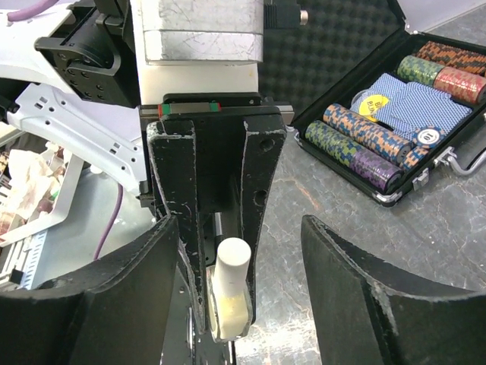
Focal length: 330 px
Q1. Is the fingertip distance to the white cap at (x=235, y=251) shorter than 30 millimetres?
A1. yes

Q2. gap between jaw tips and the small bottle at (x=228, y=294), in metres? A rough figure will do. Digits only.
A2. 0.04

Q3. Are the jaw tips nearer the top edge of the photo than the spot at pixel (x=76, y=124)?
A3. no

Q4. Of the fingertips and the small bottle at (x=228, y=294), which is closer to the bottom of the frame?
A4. the small bottle at (x=228, y=294)

